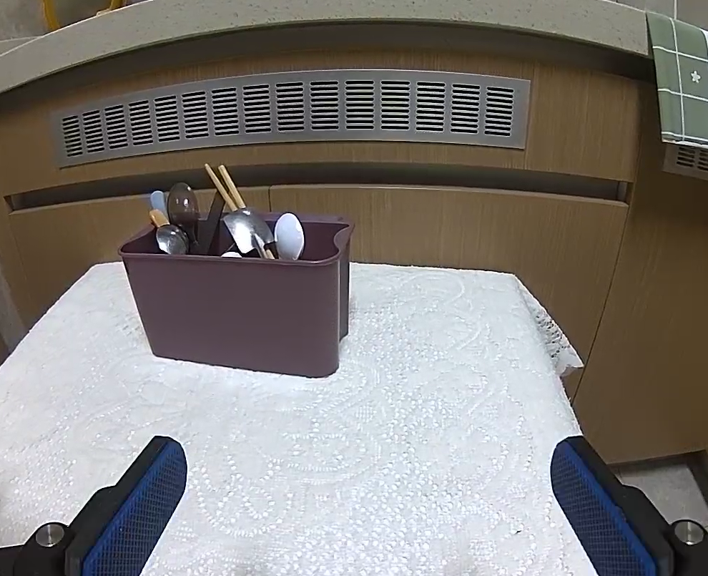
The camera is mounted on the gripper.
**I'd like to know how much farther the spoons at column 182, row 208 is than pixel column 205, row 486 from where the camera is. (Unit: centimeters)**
12.8

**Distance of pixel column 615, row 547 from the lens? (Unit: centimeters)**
6.4

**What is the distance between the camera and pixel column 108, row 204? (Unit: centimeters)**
51.5

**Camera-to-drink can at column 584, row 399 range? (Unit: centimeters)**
no drink can in view

